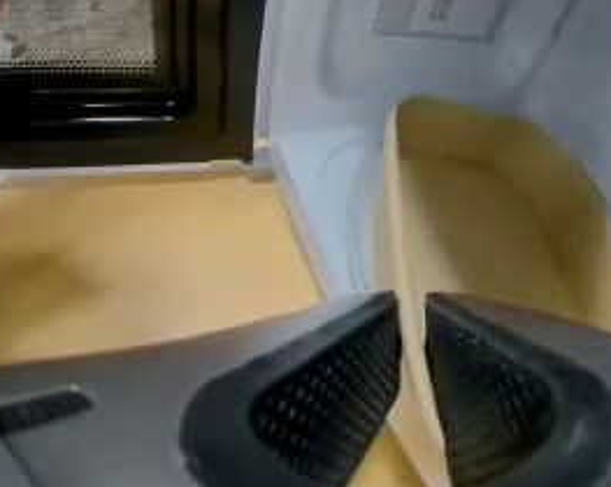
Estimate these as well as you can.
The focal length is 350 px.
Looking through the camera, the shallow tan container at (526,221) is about 16.4 cm away.
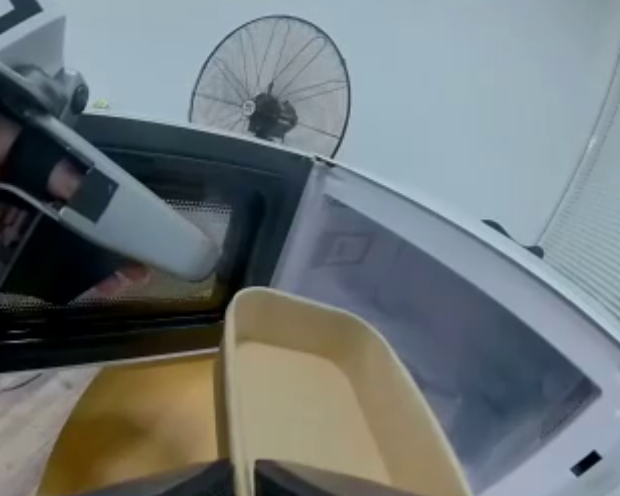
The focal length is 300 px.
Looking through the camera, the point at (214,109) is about 145.6 cm away.
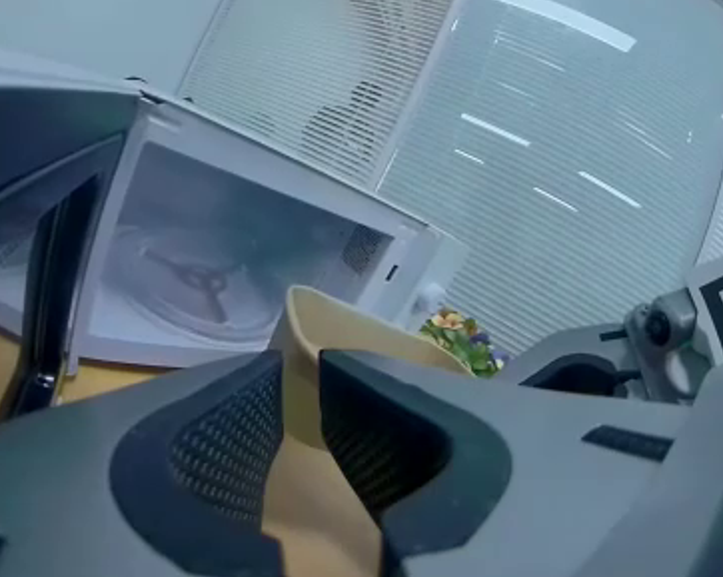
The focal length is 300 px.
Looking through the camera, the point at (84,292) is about 16.6 cm away.
